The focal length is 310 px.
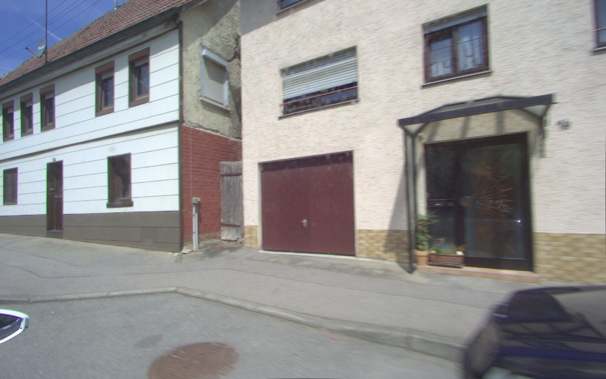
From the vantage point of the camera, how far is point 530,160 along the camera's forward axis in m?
4.77

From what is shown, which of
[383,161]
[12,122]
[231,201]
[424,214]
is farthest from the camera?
[12,122]

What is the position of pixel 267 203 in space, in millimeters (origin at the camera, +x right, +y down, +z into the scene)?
(-873, 185, 7459)

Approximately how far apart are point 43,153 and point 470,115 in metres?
12.1

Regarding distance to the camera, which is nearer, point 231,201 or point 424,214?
point 424,214

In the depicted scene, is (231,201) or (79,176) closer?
(231,201)

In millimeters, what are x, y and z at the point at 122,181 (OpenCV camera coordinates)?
(-4968, -353, 8513)

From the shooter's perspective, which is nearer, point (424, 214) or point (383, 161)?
point (424, 214)

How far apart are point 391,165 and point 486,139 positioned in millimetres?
1570

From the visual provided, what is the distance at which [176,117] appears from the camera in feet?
23.5

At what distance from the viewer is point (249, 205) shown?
25.1ft

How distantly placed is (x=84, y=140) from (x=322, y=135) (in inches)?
285

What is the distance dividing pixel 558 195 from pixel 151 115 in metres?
8.32

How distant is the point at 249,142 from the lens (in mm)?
7669

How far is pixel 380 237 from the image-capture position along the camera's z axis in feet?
19.2

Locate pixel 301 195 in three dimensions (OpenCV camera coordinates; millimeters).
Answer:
(-44, 4, 6943)

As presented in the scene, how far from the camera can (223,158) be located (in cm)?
834

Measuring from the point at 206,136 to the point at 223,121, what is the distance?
31.5 inches

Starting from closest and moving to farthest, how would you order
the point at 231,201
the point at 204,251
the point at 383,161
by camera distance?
1. the point at 383,161
2. the point at 204,251
3. the point at 231,201

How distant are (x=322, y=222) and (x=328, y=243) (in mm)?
452

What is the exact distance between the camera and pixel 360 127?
6.13m

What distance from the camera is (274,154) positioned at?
7.28 m

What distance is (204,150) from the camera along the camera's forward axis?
7.74 meters
